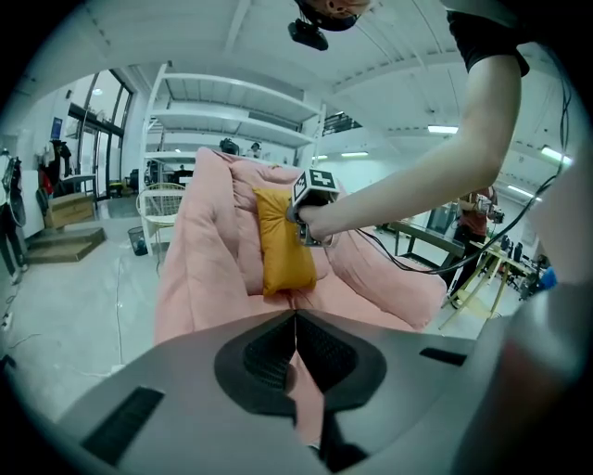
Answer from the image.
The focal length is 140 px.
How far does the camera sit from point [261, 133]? Looks like 59.5 in.
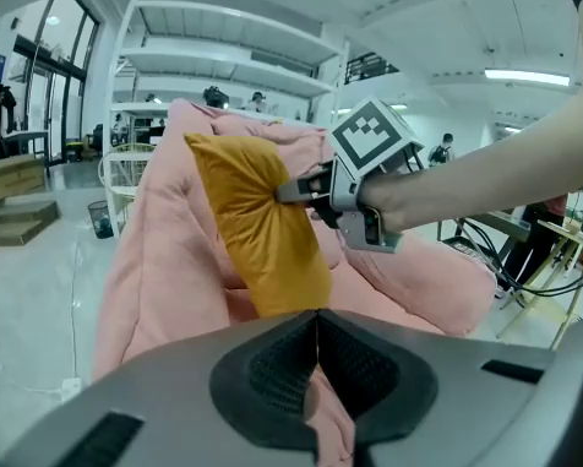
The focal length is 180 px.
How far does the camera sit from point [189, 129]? Looks like 15.6 in.
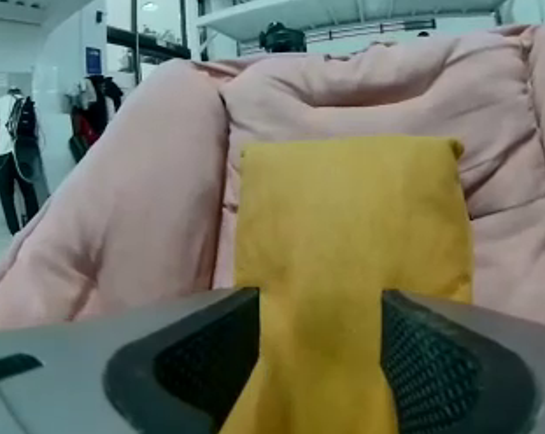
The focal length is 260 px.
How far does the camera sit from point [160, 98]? Looks like 12.2 in.
